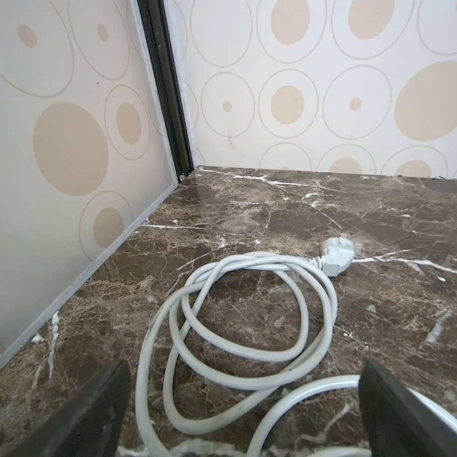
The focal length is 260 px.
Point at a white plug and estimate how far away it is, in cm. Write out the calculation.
Location: (336, 248)
Edge pixels: (322, 244), (348, 266)
Apparent span = √((348 − 322)² + (266 − 244)²) = 34 px
Physical span ≈ 3.2 cm
Depth = focal length × physical span / apparent span = 260 × 3.2 / 34 = 24.5 cm
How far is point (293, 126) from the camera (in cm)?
46.3
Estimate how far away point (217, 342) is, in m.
0.186
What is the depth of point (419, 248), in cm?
28.4
